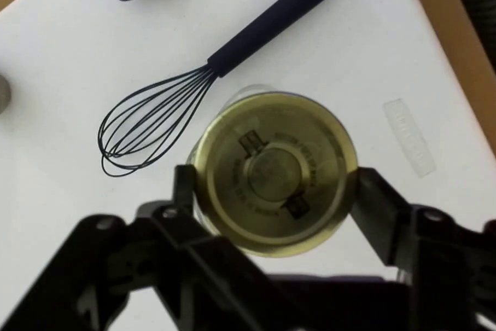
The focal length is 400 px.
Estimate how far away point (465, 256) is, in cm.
9.6
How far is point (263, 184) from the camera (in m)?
0.16
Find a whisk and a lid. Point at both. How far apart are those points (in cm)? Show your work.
Whisk: pixel (146, 121), depth ≈ 40.8 cm
Lid: pixel (275, 158), depth ≈ 15.9 cm
Gap in the image plane ≈ 9.1 cm
Depth gap = 40.8 - 15.9 = 24.9 cm
Straight-line distance = sqrt(gap in the image plane^2 + depth gap^2) = sqrt(9.1^2 + 24.9^2) = 26.5 cm
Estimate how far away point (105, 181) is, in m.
0.44
